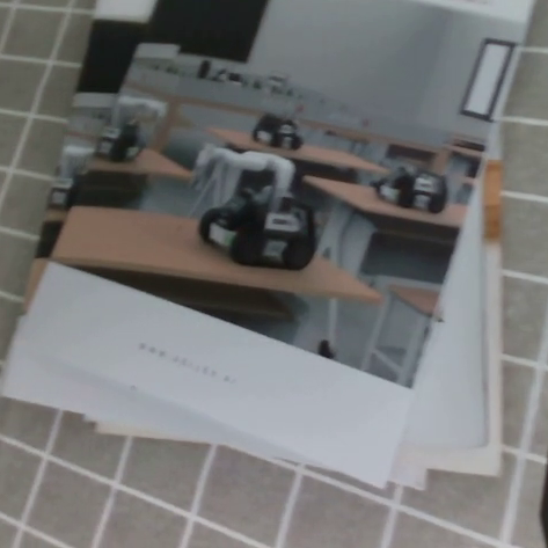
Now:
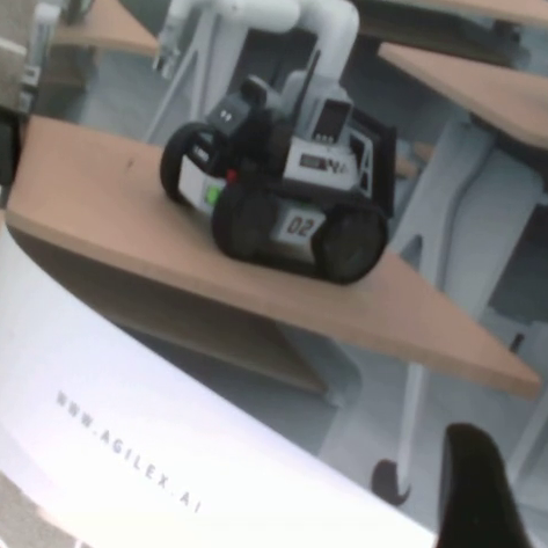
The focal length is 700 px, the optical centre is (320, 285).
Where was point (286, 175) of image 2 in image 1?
[266, 227]
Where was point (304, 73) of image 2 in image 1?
[270, 187]
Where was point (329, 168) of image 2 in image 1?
[286, 223]
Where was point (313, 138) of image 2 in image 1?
[278, 212]
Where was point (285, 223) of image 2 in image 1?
[268, 247]
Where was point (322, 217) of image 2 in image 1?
[285, 243]
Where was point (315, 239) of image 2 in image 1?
[283, 253]
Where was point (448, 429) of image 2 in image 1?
on the gripper
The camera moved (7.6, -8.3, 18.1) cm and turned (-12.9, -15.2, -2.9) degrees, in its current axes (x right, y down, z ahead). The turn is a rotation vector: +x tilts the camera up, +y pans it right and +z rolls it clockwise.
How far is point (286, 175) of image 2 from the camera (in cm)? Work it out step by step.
Same point in image 1: (266, 227)
Lens distortion: small
Without the rotation = (266, 227) rotated by (12.9, 15.2, 2.9) degrees = (463, 61)
Disparity in x = 463 − 286 = 177 px
Pixels from centre = 463 − 320 = 143 px
Depth = (focal length × move right − pixels from centre × move ahead) ÷ disparity = (700 × 7.6 − 143 × 18.1) ÷ 177 = (5320 − 2588.3) ÷ 177 = 2731.7 ÷ 177 = 15.4 cm
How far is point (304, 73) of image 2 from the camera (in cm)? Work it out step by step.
Same point in image 1: (270, 187)
Lens distortion: small
Without the rotation = (270, 187) rotated by (12.9, 15.2, 2.9) degrees = (471, 16)
Disparity in x = 471 − 304 = 167 px
Pixels from centre = 471 − 320 = 151 px
Depth = (focal length × move right − pixels from centre × move ahead) ÷ disparity = (700 × 7.6 − 151 × 18.1) ÷ 167 = (5320 − 2733.1) ÷ 167 = 2586.9 ÷ 167 = 15.5 cm
